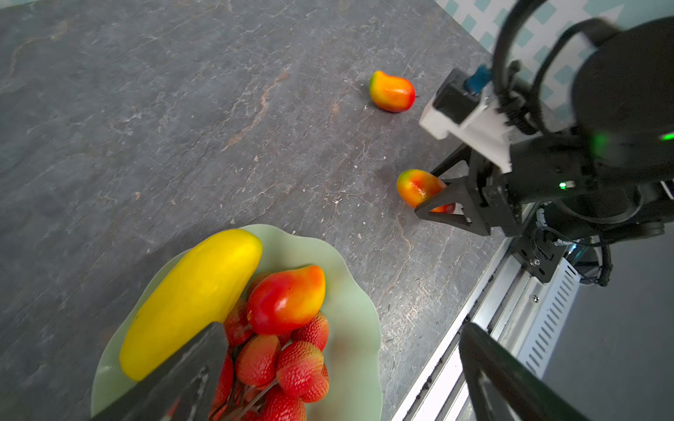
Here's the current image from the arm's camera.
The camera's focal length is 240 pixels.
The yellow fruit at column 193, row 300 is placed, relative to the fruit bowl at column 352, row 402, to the left in this shot.
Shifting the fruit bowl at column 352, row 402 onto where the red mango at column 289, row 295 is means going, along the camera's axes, 2.2 inches left, 3.8 inches up and 0.5 inches back.
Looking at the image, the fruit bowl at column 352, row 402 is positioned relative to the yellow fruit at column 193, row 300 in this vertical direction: down.
